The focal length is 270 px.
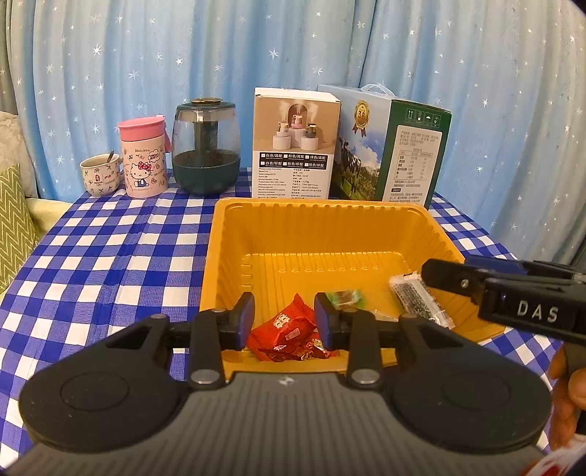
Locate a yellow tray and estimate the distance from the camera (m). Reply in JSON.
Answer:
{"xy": [315, 227], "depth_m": 0.331}

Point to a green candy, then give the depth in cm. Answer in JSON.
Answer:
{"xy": [346, 297], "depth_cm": 27.2}

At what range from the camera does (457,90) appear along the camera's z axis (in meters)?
0.575

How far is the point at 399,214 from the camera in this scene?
1.112 ft

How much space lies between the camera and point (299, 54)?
1.744 feet

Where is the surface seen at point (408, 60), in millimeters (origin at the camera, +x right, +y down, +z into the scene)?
(291, -406, 507)

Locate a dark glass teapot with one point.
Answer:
(206, 147)

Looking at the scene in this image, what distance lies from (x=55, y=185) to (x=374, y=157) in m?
1.163

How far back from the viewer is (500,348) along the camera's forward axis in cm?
22.8

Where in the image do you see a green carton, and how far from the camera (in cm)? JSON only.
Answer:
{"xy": [388, 147], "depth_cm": 35.2}

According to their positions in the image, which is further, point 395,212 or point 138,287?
point 395,212

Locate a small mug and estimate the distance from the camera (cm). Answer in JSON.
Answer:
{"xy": [101, 176], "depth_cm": 42.2}

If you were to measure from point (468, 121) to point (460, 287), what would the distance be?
28.64 inches

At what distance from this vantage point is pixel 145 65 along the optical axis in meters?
0.590

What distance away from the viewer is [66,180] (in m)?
0.812

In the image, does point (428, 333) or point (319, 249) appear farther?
point (319, 249)

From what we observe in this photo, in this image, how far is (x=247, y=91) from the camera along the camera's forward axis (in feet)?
2.152

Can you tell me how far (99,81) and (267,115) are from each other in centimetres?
64.9

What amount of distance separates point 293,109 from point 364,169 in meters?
0.142

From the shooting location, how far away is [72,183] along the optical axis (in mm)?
826

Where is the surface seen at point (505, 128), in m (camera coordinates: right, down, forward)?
(0.699, -0.328, 0.610)

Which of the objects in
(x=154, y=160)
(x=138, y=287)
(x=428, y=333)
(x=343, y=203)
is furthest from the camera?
(x=154, y=160)

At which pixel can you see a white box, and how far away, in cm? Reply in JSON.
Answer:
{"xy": [295, 145], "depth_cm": 41.5}
